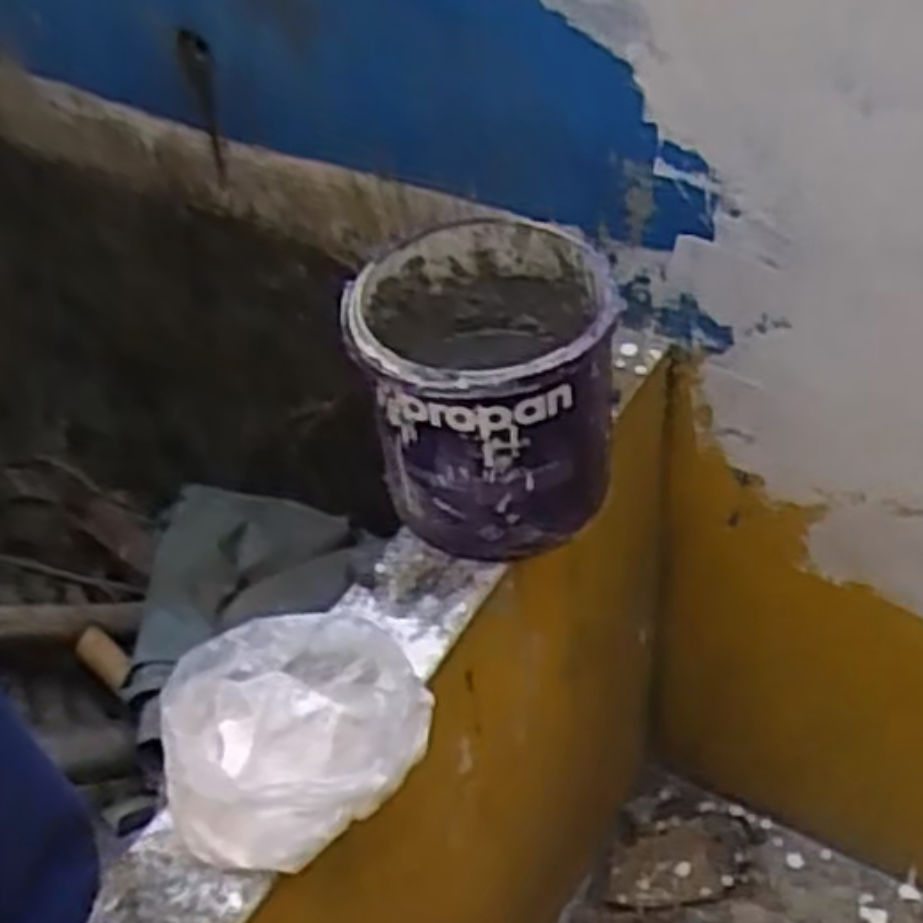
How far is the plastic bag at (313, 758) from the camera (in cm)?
72.4
